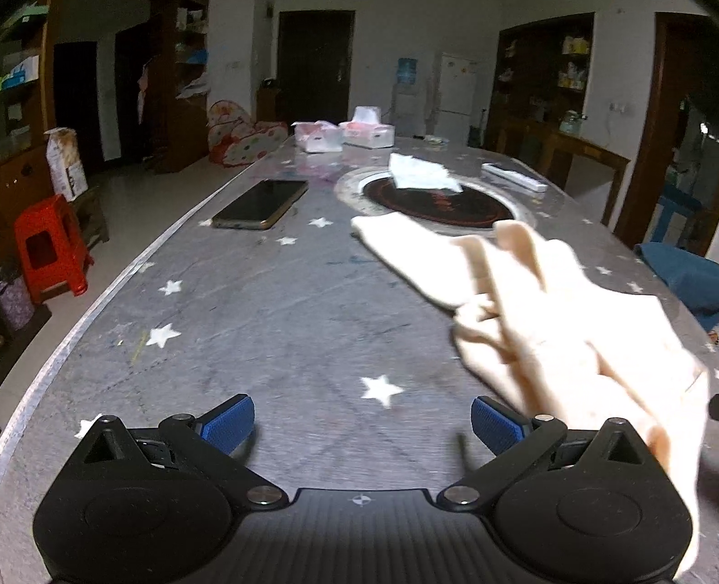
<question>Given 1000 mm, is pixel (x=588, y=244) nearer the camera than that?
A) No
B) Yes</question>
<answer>B</answer>
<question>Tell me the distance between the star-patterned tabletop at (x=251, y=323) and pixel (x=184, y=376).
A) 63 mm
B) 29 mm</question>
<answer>A</answer>
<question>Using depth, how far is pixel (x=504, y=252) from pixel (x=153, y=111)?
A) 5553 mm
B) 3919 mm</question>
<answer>B</answer>
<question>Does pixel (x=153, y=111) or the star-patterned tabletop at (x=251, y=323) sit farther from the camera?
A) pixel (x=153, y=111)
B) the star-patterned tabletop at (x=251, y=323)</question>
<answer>A</answer>
